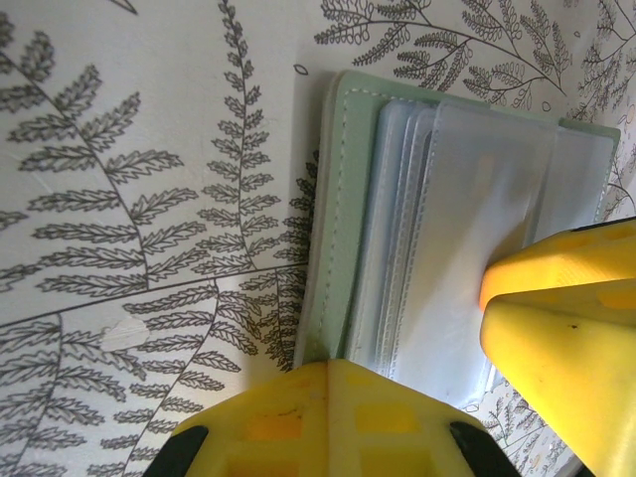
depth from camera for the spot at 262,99 About 70 millimeters
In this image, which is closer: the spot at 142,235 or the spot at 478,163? The spot at 142,235
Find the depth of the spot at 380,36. About 82 millimeters
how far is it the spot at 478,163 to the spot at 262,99 About 63 millimeters
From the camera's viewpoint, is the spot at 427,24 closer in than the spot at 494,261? Yes
